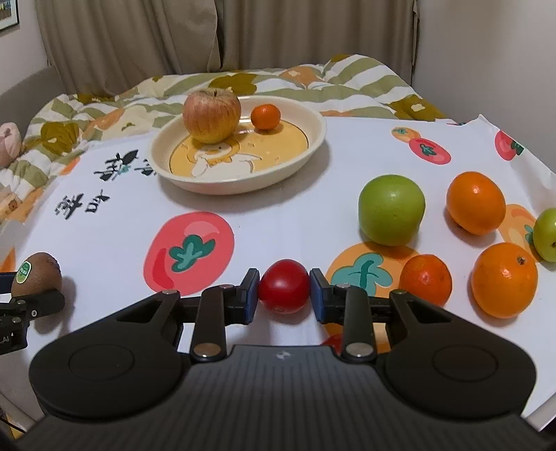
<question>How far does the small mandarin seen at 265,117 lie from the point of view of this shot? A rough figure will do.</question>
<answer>around 29 cm</answer>
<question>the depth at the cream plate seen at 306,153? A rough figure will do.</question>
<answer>around 22 cm</answer>
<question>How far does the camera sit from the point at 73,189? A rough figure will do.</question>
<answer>around 27 cm</answer>
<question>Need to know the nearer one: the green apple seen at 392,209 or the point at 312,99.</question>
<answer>the green apple seen at 392,209</answer>
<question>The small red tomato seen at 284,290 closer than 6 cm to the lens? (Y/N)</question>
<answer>N</answer>
